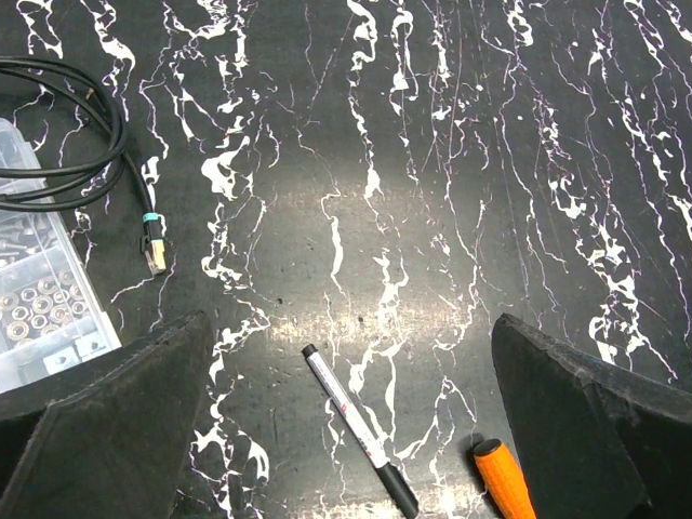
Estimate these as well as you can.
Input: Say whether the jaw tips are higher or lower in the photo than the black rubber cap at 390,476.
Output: higher
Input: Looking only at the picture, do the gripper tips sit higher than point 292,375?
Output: yes
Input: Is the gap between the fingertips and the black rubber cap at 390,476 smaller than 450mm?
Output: yes
